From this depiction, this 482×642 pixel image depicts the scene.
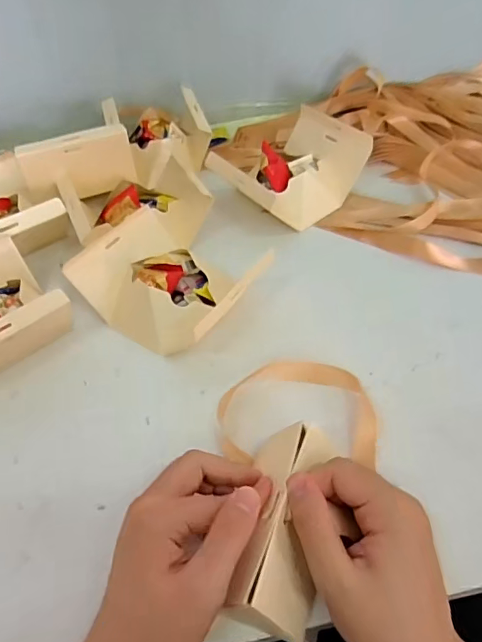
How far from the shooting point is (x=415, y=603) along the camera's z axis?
0.918 ft

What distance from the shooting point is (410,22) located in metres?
1.429

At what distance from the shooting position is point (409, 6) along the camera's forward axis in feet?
4.620

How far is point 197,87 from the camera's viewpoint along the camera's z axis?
73.2cm

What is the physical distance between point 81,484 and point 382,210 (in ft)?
1.540

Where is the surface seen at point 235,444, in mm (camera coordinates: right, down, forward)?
(-5, 105, 421)

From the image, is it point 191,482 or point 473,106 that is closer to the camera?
point 191,482

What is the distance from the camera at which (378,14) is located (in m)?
1.450

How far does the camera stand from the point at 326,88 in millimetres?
766

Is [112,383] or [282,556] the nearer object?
[282,556]

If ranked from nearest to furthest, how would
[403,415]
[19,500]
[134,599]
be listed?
1. [134,599]
2. [19,500]
3. [403,415]

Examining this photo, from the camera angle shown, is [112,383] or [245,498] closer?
[245,498]

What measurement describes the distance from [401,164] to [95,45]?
0.456 metres

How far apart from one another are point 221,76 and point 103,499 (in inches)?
24.32

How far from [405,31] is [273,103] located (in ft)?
3.079

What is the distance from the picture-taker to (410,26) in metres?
1.431

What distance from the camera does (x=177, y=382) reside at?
0.465 metres

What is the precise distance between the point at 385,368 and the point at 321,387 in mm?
74

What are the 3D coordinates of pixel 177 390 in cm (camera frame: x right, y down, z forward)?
(-5.9, 6.5, 46.0)

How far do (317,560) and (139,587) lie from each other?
0.104m

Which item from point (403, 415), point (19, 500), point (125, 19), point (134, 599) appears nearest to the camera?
point (134, 599)

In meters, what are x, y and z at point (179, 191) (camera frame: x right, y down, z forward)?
(-0.076, -0.162, 0.616)

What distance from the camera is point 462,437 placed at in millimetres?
426
